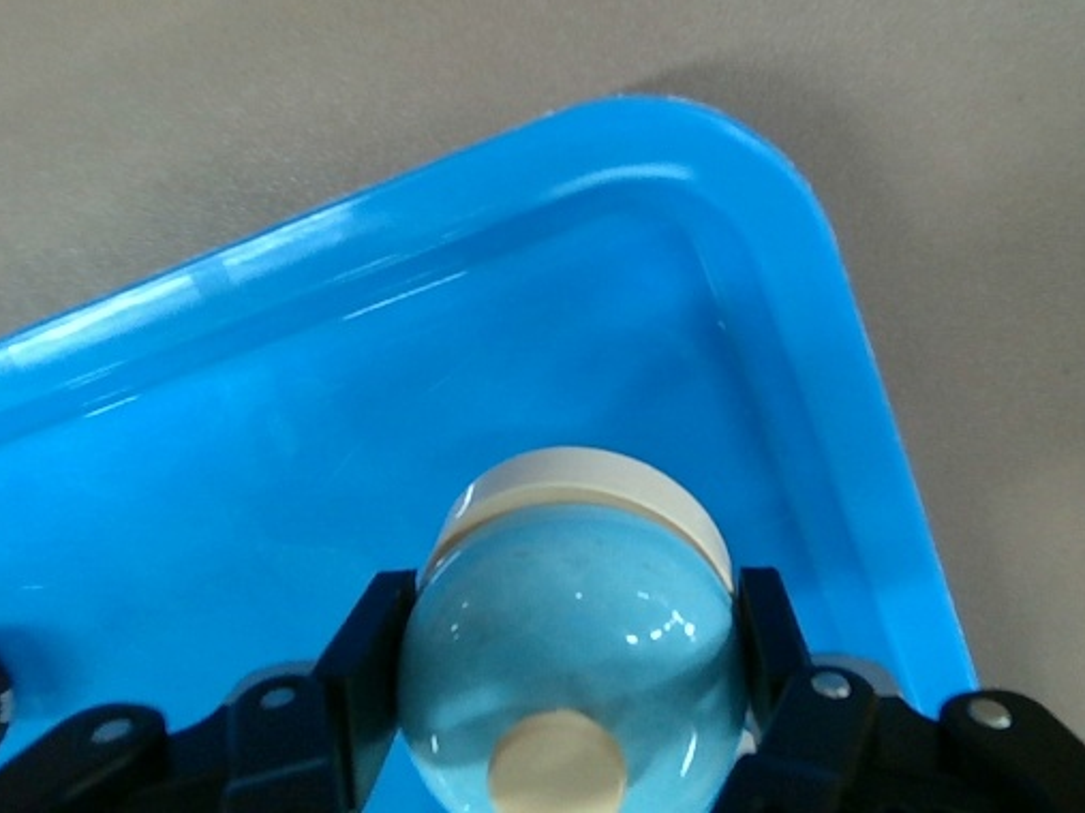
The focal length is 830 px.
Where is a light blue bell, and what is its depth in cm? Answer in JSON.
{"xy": [574, 632], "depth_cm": 12.3}
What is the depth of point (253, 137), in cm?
17.9
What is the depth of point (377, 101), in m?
0.175
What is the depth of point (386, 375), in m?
0.189
